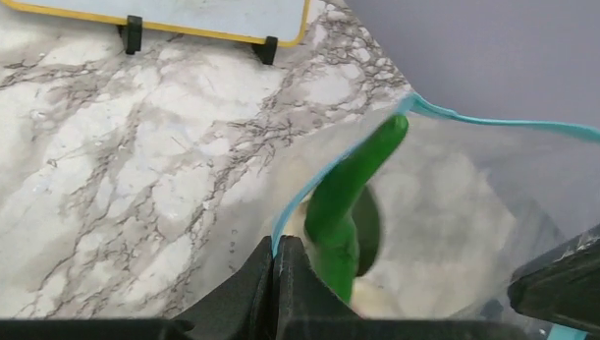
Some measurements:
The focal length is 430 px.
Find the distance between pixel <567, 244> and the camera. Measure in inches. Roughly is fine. roughly 6 inches
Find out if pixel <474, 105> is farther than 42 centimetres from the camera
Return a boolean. true
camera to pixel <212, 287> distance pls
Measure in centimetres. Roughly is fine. roughly 38 centimetres
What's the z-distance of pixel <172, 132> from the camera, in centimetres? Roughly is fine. roughly 41 centimetres
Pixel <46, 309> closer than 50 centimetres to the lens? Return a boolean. true
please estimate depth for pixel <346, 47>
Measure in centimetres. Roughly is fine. roughly 59 centimetres
